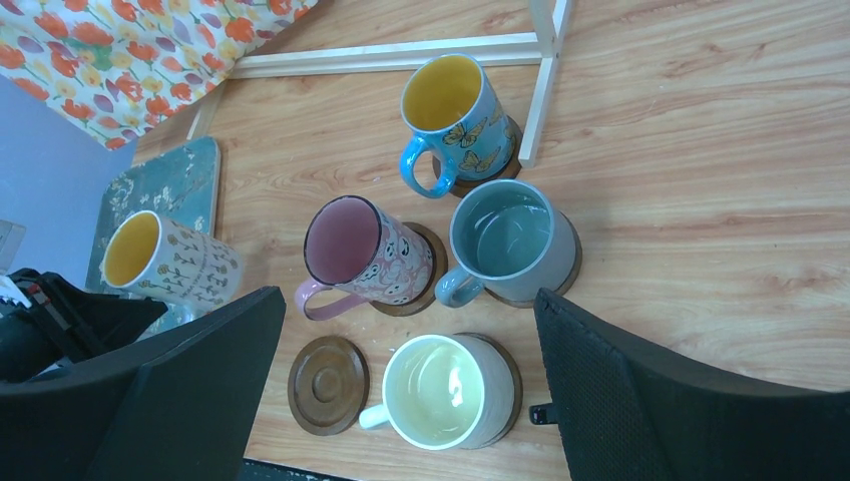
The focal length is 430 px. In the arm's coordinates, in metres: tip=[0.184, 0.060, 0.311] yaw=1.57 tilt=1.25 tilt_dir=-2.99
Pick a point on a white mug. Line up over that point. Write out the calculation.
White mug: at (447, 388)
Going straight down, the gripper lands at: (553, 357)
Gap right in the picture ≈ -0.104 m
Gap up in the picture ≈ -0.026 m
Picture right, in the arm's axes = (cos(yaw), sin(yaw)) = (cos(1.57), sin(1.57)) = (0.001, 1.000)
Picture up, in the arm's axes = (-sin(yaw), cos(yaw)) = (-1.000, 0.001)
Move = gap right × picture right + gap up × picture up = -0.104 × (0.001, 1.000) + (-0.026) × (-1.000, 0.001) = (0.026, -0.104) m
Goal = tip + move = (0.184, 0.060) + (0.026, -0.104) = (0.210, -0.044) m
Length of the move = √(0.026² + (-0.104)²) = 0.107 m
Lined up before moving (within 0.02 m)? 0.107 ≥ 0.02, so no
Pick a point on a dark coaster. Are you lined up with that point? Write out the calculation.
Dark coaster: at (329, 375)
Going straight down, the gripper lands at: (553, 357)
Gap right in the picture ≈ -0.254 m
Gap up in the picture ≈ -0.011 m
Picture right, in the arm's axes = (cos(yaw), sin(yaw)) = (cos(1.57), sin(1.57)) = (0.001, 1.000)
Picture up, in the arm's axes = (-sin(yaw), cos(yaw)) = (-1.000, 0.001)
Move = gap right × picture right + gap up × picture up = -0.254 × (0.001, 1.000) + (-0.011) × (-1.000, 0.001) = (0.011, -0.254) m
Goal = tip + move = (0.184, 0.060) + (0.011, -0.254) = (0.195, -0.194) m
Length of the move = √(0.011² + (-0.254)²) = 0.254 m
Lined up (within 0.02 m)? 0.254 ≥ 0.02, so no
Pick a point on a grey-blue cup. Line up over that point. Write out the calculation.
Grey-blue cup: at (511, 234)
Going straight down, the gripper lands at: (553, 357)
Gap right in the picture ≈ -0.027 m
Gap up in the picture ≈ 0.122 m
Picture right, in the arm's axes = (cos(yaw), sin(yaw)) = (cos(1.57), sin(1.57)) = (0.001, 1.000)
Picture up, in the arm's axes = (-sin(yaw), cos(yaw)) = (-1.000, 0.001)
Move = gap right × picture right + gap up × picture up = -0.027 × (0.001, 1.000) + 0.122 × (-1.000, 0.001) = (-0.122, -0.027) m
Goal = tip + move = (0.184, 0.060) + (-0.122, -0.027) = (0.062, 0.033) m
Length of the move = √((-0.122)² + (-0.027)²) = 0.125 m
Lined up before moving (within 0.02 m)? 0.125 ≥ 0.02, so no
